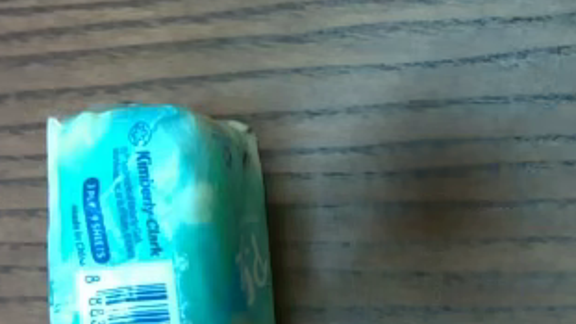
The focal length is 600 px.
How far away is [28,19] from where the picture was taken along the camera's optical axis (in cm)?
16.8

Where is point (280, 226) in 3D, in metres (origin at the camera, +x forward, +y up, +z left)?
(0.152, -0.016, 0.001)

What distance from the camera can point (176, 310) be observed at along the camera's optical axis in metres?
0.11

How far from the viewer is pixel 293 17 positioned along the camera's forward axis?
15.1 cm

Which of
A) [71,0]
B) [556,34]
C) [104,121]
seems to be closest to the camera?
[104,121]

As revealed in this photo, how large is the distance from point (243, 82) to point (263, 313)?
5.7 cm

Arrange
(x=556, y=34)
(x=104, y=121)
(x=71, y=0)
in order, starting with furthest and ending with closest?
(x=71, y=0)
(x=556, y=34)
(x=104, y=121)

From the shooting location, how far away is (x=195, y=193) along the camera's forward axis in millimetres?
107

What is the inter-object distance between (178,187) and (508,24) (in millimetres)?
86

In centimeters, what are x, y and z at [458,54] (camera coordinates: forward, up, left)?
(14.1, 2.6, -4.1)

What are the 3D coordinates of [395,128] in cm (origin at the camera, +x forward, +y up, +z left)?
(14.5, 0.8, -2.6)

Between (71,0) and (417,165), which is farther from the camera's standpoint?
(71,0)

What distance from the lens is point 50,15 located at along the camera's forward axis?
0.548ft

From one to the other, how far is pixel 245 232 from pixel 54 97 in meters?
0.07

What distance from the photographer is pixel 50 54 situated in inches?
6.57

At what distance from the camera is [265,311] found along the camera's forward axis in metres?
0.14

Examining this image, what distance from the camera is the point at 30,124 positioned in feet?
0.55

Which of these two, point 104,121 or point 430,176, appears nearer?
point 104,121

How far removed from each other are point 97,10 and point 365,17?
0.07m

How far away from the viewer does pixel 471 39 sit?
0.460 feet

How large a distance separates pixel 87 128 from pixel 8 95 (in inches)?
2.89

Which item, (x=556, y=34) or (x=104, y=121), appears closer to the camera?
(x=104, y=121)

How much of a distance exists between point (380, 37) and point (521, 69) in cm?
3.5
